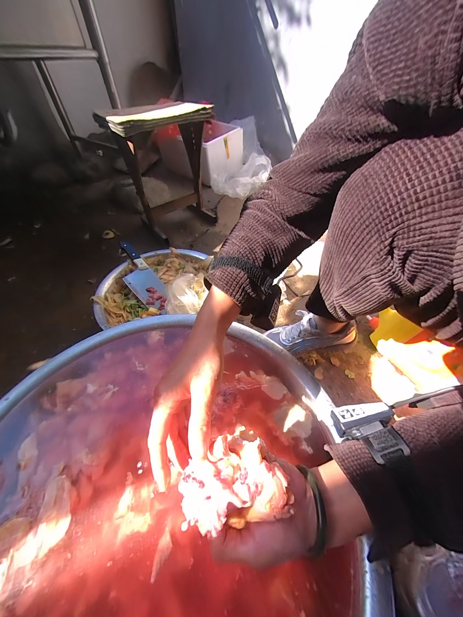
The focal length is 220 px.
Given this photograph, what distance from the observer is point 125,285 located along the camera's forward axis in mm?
656

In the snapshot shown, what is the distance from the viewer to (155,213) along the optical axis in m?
0.959

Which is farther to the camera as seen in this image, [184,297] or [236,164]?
[236,164]

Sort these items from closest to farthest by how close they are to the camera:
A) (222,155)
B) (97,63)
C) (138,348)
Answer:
(138,348)
(97,63)
(222,155)

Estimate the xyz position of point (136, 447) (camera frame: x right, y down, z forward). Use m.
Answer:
(-0.144, 0.210, 0.328)

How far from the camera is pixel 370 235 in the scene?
0.670 feet

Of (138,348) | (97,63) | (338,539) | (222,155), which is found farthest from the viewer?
(222,155)

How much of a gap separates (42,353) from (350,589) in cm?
76.3

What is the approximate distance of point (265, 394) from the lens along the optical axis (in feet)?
1.222

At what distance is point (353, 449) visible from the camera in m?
0.234

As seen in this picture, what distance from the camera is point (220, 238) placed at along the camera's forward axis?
0.970 m

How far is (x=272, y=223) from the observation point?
0.917ft

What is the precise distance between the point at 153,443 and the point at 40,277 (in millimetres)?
906

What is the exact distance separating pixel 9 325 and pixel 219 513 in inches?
30.65

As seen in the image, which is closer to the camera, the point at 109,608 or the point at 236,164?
the point at 109,608

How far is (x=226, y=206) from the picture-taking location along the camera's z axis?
1172mm

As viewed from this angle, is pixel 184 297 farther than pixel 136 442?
Yes

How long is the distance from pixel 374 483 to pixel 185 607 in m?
0.238

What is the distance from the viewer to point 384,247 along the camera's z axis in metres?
0.199

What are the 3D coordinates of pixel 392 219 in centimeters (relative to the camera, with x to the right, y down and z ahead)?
(13.7, -7.5, 18.4)

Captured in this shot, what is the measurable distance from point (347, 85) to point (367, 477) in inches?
13.99

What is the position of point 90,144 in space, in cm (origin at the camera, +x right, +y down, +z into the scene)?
(-88.8, -103.2, 136.2)

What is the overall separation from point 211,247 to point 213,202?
0.421 m
